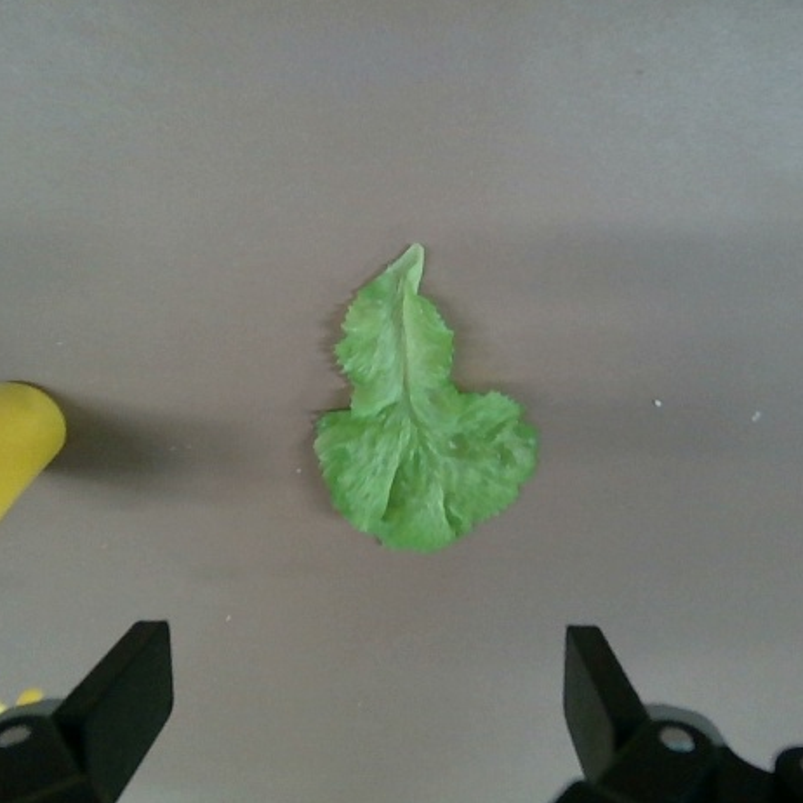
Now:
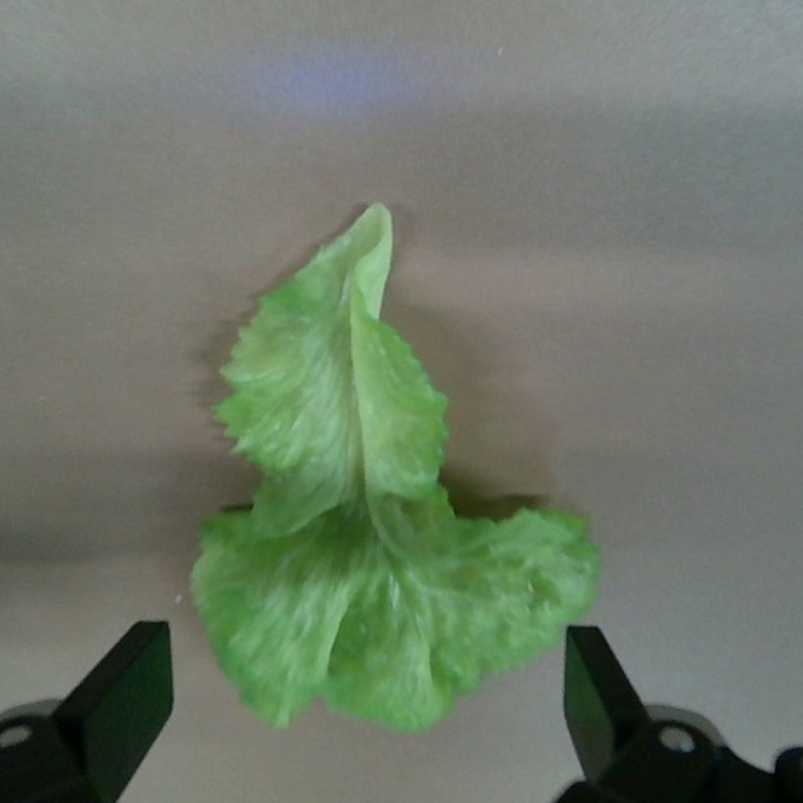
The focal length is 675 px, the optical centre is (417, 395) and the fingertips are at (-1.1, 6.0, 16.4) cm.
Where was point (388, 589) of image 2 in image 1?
[419, 457]
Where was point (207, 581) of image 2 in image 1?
[324, 445]
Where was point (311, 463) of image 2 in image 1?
[381, 378]
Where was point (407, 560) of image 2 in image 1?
[430, 437]
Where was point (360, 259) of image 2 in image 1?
[408, 270]
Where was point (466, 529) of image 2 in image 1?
[465, 399]
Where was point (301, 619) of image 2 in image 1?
[375, 466]
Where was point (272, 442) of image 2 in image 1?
[361, 366]
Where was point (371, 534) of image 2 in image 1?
[411, 420]
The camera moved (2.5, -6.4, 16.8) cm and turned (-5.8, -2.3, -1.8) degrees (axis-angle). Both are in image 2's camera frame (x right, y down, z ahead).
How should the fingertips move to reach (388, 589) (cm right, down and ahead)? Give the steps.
Same point in image 1: (419, 457)
Lens distortion: small
Without the rotation = (419, 457) rotated by (5.8, 2.3, 1.8) degrees = (445, 389)
Shift in y = 389 − 589 = -200 px
Pixels from centre = 389 − 395 = -6 px
Depth = (focal length × move down − pixels from centre × move ahead) / shift = (675 × (-6.4) − (-6) × 16.8) / (-200) = (-4320 − (-100.8)) / (-200) = -4219.2 / (-200) = 21.1 cm
Right of the camera = (x − centre x) × depth / focal length = (388 − 417) × 21.1 / 675 = -0.9 cm
Down from the camera = (y − centre y) × depth / focal length = (589 − 395) × 21.1 / 675 = 6.1 cm
Offset = (right, down, depth) − fingertips = (-0.9, 6.1, 21.1) − (-1.1, 6.0, 16.4) = (0.2, 0.1, 4.7) cm
Between the fingers? no
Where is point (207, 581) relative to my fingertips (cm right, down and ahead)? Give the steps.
Same point in image 1: (324, 445)
Lens distortion: small
Without the rotation = (324, 445) rotated by (5.8, 2.3, 1.8) degrees = (351, 374)
Shift in y = 374 − 581 = -207 px
Pixels from centre = 374 − 395 = -21 px
Depth = (focal length × move down − pixels from centre × move ahead) / shift = (675 × (-6.4) − (-21) × 16.8) / (-207) = (-4320 − (-352.8)) / (-207) = -3967.2 / (-207) = 19.2 cm
Right of the camera = (x − centre x) × depth / focal length = (207 − 417) × 19.2 / 675 = -6.0 cm
Down from the camera = (y − centre y) × depth / focal length = (581 − 395) × 19.2 / 675 = 5.3 cm
Offset = (right, down, depth) − fingertips = (-6.0, 5.3, 19.2) − (-1.1, 6.0, 16.4) = (-4.9, -0.7, 2.8) cm
Between the fingers? no
